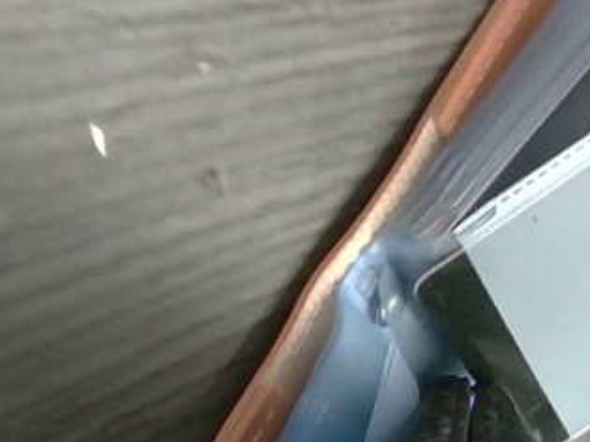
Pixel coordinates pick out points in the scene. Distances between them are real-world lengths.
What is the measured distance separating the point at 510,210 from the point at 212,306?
44 millimetres

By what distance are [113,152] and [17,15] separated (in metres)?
0.01

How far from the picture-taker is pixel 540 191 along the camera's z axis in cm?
11.4

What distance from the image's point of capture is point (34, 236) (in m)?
0.08

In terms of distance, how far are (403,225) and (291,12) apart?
0.116ft

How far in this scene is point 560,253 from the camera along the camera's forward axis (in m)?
0.12

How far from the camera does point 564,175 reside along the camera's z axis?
11.4 centimetres

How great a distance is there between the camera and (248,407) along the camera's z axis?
0.11 m

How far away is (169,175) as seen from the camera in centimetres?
9.0

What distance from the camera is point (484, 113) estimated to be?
0.398ft

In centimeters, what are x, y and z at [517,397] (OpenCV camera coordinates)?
(4.1, 3.3, 14.3)

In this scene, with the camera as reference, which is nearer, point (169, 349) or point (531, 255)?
point (169, 349)

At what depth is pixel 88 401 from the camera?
0.09 metres

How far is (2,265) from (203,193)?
0.88 inches

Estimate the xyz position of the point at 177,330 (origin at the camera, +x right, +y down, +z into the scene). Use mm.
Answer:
(-13, 13, 97)

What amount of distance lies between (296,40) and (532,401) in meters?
0.09

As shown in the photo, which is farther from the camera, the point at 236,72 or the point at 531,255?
the point at 531,255

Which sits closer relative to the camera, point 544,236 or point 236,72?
point 236,72

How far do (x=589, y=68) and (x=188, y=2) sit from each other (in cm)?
6.6

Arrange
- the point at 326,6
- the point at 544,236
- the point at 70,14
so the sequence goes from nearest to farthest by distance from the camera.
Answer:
the point at 70,14
the point at 326,6
the point at 544,236

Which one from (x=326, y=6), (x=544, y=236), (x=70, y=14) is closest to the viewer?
(x=70, y=14)

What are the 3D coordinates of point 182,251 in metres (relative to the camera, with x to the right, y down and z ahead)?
(-0.012, 0.004, 0.094)

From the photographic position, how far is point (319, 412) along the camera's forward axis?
0.365ft
